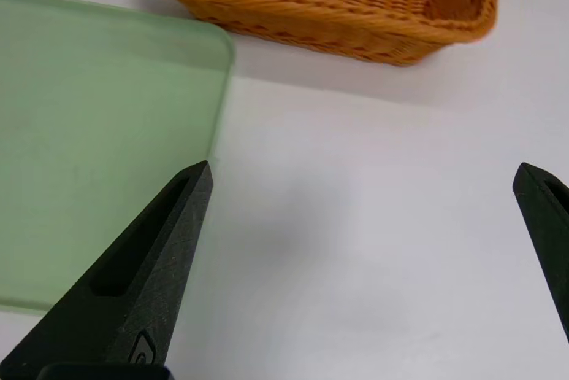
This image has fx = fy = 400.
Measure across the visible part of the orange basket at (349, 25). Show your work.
Real size ≈ 26.2 cm
Edges: (196, 17), (496, 17)
Apparent size = 496 - 196 = 300 px
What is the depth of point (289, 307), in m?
0.31
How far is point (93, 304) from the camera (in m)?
0.07
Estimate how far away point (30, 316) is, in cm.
28.7
